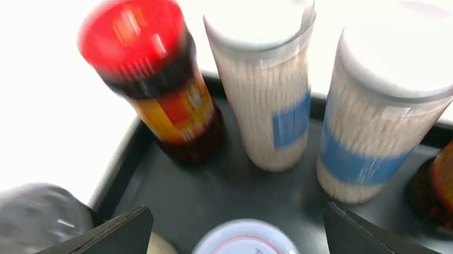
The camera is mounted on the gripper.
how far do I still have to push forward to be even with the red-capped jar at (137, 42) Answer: 8.3 cm
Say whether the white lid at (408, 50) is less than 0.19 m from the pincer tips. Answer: Yes
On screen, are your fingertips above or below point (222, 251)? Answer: Above
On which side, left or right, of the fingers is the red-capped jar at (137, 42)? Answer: Left
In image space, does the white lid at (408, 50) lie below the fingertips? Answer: No
